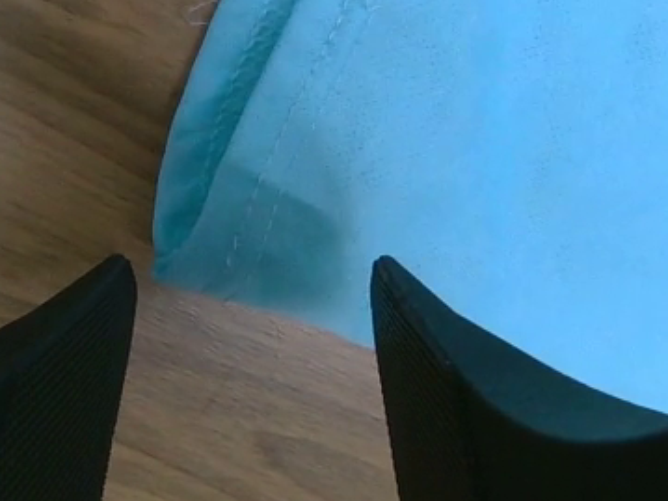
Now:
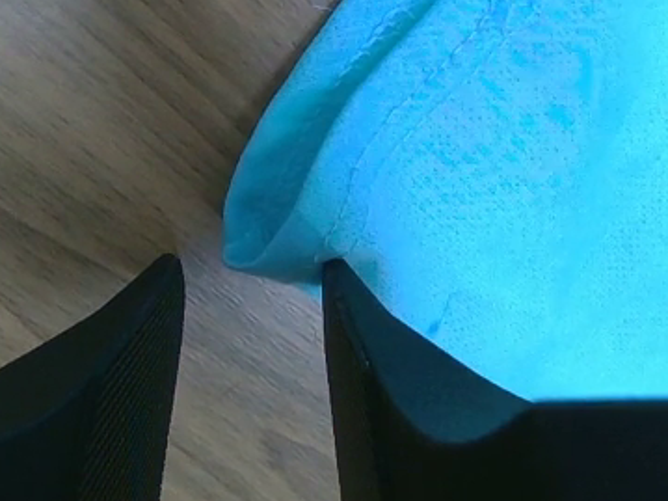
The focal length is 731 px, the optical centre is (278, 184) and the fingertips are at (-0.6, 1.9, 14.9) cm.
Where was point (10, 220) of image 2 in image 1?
out of view
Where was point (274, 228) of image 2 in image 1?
[197, 234]
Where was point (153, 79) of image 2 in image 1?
[61, 123]
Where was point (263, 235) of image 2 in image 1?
[190, 244]
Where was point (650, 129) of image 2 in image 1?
[529, 64]
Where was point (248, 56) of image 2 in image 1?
[143, 83]
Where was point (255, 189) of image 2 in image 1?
[178, 203]
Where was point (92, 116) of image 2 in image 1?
[14, 171]
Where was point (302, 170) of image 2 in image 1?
[217, 175]
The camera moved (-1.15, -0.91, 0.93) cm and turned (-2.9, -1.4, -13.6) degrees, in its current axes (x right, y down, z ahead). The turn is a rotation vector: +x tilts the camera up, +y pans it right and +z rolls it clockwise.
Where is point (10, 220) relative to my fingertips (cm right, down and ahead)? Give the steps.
In image 1: out of view, so can't triangulate
Depth by eye ≈ 14.3 cm
Right of the camera = (x - centre x) × depth / focal length = (10 - 278) × 14.3 / 731 = -5.2 cm
Down from the camera = (y - centre y) × depth / focal length = (220 - 184) × 14.3 / 731 = 0.7 cm
From the fingertips = (right, down, depth) - fingertips = (-5.2, 0.7, 14.3) - (-0.6, 1.9, 14.9) = (-4.6, -1.2, -0.6) cm
Between the fingers? maybe
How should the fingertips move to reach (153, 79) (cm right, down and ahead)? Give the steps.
In image 1: (61, 123)
Lens distortion: small
Corrected for the turn = (61, 123) rotated by (2.9, 1.4, 13.6) degrees = (103, 39)
Disparity in x = 103 - 153 = -50 px
Pixels from centre = 103 - 278 = -175 px
Depth = (focal length × move right - pixels from centre × move ahead) / disparity = (731 × (-1.15) - (-175) × 0.93) / (-50) = (-840.65 - (-162.75)) / (-50) = -677.9 / (-50) = 13.6 cm
Right of the camera = (x - centre x) × depth / focal length = (153 - 278) × 13.6 / 731 = -2.3 cm
Down from the camera = (y - centre y) × depth / focal length = (79 - 184) × 13.6 / 731 = -2.0 cm
From the fingertips = (right, down, depth) - fingertips = (-2.3, -2.0, 13.6) - (-0.6, 1.9, 14.9) = (-1.7, -3.9, -1.3) cm
Between the fingers? no
